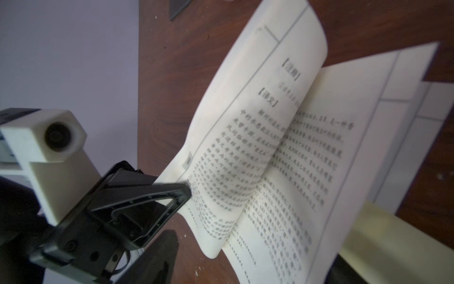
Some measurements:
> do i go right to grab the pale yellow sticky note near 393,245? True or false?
true
